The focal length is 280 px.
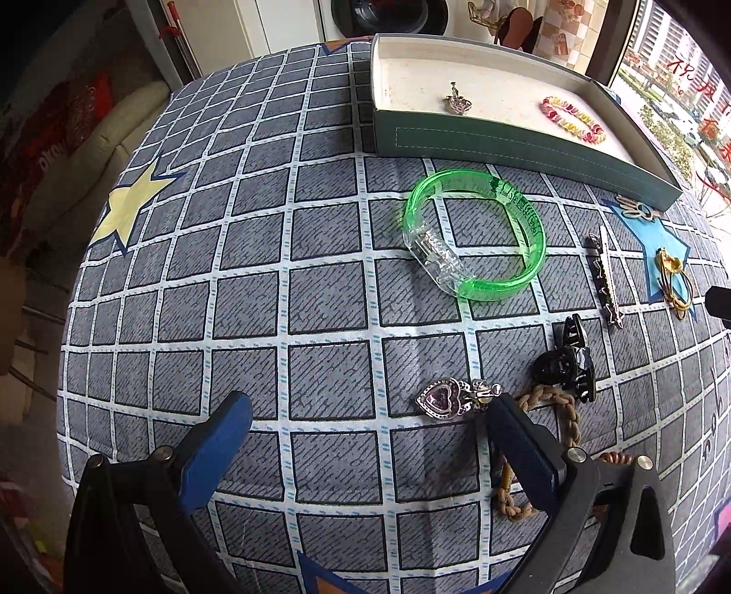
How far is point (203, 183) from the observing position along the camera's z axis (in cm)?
16.8

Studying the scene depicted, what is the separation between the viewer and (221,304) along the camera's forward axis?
0.438ft

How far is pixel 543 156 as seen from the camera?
13.9 cm

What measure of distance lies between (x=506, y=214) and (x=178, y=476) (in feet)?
0.618

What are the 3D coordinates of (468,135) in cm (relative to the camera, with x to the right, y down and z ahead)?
(5.9, -10.5, 13.6)

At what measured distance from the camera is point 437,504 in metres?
0.096

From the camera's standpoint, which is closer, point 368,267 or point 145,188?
point 368,267

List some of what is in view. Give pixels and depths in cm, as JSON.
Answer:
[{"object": "heart pendant", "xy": [441, 402], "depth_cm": 11.1}]

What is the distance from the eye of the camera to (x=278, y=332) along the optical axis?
12.7 cm

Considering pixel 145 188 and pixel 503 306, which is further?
pixel 145 188

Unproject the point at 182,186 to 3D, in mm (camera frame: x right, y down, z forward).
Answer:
(-147, -100, 171)

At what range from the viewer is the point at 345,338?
0.124m

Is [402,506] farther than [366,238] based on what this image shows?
No

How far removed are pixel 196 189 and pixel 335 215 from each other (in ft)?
0.389

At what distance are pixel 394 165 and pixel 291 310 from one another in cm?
10.8

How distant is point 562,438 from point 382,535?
0.304 ft

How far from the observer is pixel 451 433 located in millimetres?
107

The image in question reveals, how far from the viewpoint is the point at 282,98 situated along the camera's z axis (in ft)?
0.665
